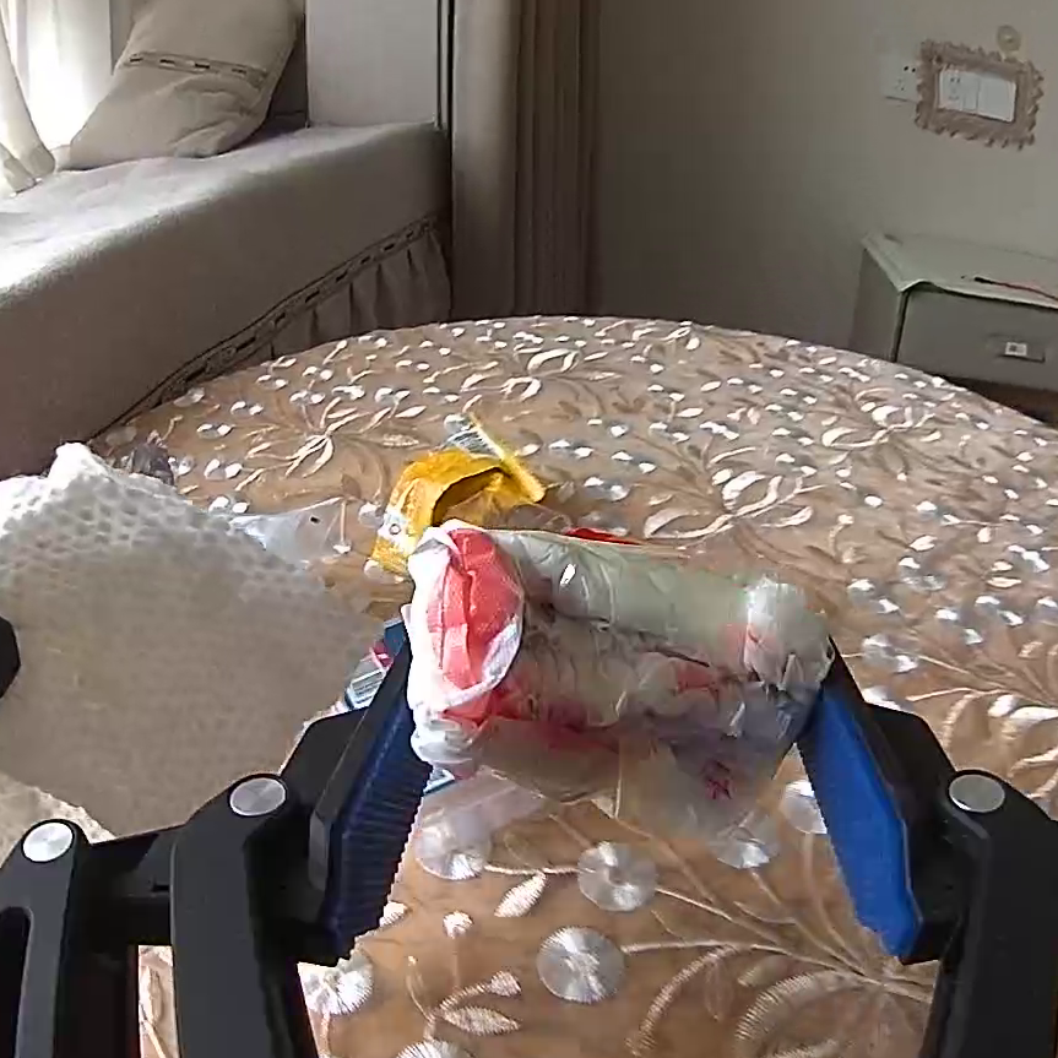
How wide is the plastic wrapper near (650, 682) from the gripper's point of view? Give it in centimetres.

Roughly 3.3 centimetres

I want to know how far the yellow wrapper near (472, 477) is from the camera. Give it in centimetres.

Roughly 33.6 centimetres

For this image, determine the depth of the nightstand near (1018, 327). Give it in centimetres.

Roughly 116.5 centimetres

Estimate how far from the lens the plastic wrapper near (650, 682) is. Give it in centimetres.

Roughly 9.1 centimetres

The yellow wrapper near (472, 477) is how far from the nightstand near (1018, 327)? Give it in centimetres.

Roughly 115.0 centimetres

